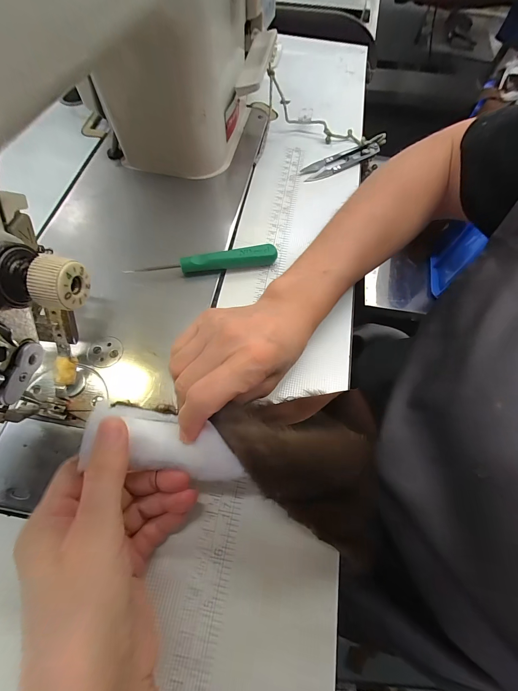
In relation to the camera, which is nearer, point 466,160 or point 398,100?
point 466,160

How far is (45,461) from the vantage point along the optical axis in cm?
19.7

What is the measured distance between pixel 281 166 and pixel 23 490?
375 mm

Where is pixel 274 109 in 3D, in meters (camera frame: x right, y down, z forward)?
(0.020, -0.303, 0.369)

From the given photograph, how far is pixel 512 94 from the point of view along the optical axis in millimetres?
494

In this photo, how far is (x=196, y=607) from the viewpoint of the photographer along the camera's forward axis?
169mm

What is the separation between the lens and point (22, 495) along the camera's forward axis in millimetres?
188

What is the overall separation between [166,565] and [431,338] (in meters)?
0.269

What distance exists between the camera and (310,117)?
346 mm

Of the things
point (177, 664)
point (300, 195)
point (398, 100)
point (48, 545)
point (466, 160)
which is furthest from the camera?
point (398, 100)

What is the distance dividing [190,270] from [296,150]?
212 millimetres

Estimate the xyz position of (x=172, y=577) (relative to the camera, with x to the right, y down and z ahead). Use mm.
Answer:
(-52, 139, 173)

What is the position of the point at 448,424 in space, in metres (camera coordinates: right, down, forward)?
(0.129, 0.053, 0.196)

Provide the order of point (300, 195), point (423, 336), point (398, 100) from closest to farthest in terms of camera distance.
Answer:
point (423, 336) < point (300, 195) < point (398, 100)

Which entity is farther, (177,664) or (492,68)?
(492,68)

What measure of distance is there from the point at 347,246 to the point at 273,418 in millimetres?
144

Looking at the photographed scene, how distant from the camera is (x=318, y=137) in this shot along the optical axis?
1.152 feet

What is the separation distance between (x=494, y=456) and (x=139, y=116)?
0.394 m

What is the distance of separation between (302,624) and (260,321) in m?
0.181

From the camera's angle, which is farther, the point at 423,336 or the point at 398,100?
the point at 398,100

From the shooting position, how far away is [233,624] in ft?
0.550

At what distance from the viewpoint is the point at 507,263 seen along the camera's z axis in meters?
0.196

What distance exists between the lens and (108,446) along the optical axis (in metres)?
0.146
